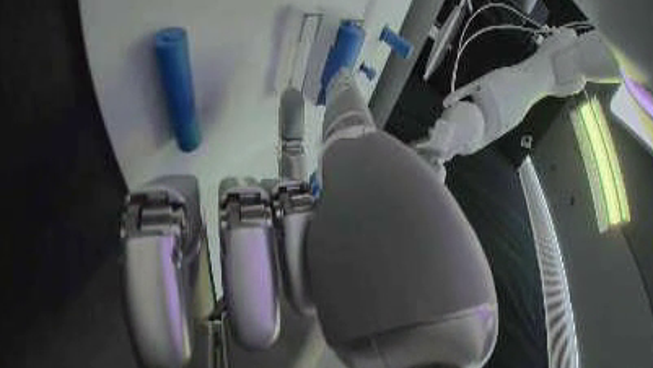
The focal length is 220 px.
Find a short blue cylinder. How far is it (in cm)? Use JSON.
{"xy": [171, 46], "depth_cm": 6.5}
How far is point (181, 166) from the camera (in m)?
0.12
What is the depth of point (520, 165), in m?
2.40
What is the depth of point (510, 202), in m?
1.85
